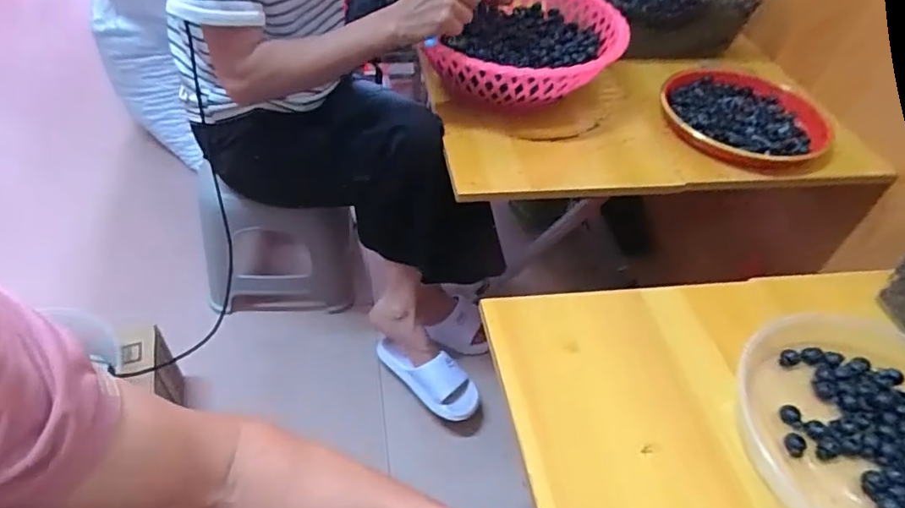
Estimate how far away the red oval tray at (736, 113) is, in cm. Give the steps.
Endpoints: (662, 86), (827, 152)
Real span ~ 25.3 cm
Span in the image = sqrt((827 - 662)**2 + (152 - 86)**2) = 178 px
Focal length ~ 540 px
Distance from the camera = focal length * real span / span in the image = 540 * 25.3 / 178 = 76.8 cm
